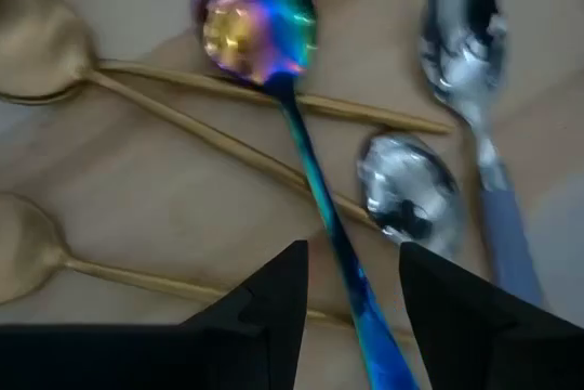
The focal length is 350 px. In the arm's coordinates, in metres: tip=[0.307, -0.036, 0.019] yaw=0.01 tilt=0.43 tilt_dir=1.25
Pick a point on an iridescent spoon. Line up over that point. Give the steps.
Iridescent spoon: at (257, 31)
Going straight down, the gripper lands at: (343, 251)
Gap right in the picture ≈ -0.032 m
Gap up in the picture ≈ 0.076 m
Picture right, in the arm's axes = (cos(yaw), sin(yaw)) = (cos(0.01), sin(0.01)) = (1.000, 0.010)
Picture up, in the arm's axes = (-sin(yaw), cos(yaw)) = (-0.010, 1.000)
Move = gap right × picture right + gap up × picture up = -0.032 × (1.000, 0.010) + 0.076 × (-0.010, 1.000) = (-0.033, 0.076) m
New position = tip + move = (0.307, -0.036) + (-0.033, 0.076) = (0.274, 0.040) m
Distance to move = √((-0.033)² + 0.076²) = 0.083 m
Already lined up (within 0.02 m)? 0.083 ≥ 0.02, so no
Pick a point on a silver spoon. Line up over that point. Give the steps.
Silver spoon: at (412, 196)
Going straight down, the gripper lands at: (343, 251)
Gap right in the picture ≈ 0.027 m
Gap up in the picture ≈ 0.021 m
Picture right, in the arm's axes = (cos(yaw), sin(yaw)) = (cos(0.01), sin(0.01)) = (1.000, 0.010)
Picture up, in the arm's axes = (-sin(yaw), cos(yaw)) = (-0.010, 1.000)
Move = gap right × picture right + gap up × picture up = 0.027 × (1.000, 0.010) + 0.021 × (-0.010, 1.000) = (0.027, 0.021) m
New position = tip + move = (0.307, -0.036) + (0.027, 0.021) = (0.334, -0.015) m
Distance to move = √(0.027² + 0.021²) = 0.034 m
Already lined up (within 0.02 m)? 0.034 ≥ 0.02, so no
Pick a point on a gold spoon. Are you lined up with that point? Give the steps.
Gold spoon: at (37, 63)
Going straight down, the gripper lands at: (343, 251)
Gap right in the picture ≈ -0.104 m
Gap up in the picture ≈ 0.063 m
Picture right, in the arm's axes = (cos(yaw), sin(yaw)) = (cos(0.01), sin(0.01)) = (1.000, 0.010)
Picture up, in the arm's axes = (-sin(yaw), cos(yaw)) = (-0.010, 1.000)
Move = gap right × picture right + gap up × picture up = -0.104 × (1.000, 0.010) + 0.063 × (-0.010, 1.000) = (-0.105, 0.062) m
New position = tip + move = (0.307, -0.036) + (-0.105, 0.062) = (0.202, 0.026) m
Distance to move = √((-0.105)² + 0.062²) = 0.122 m
Lined up (within 0.02 m)? 0.122 ≥ 0.02, so no
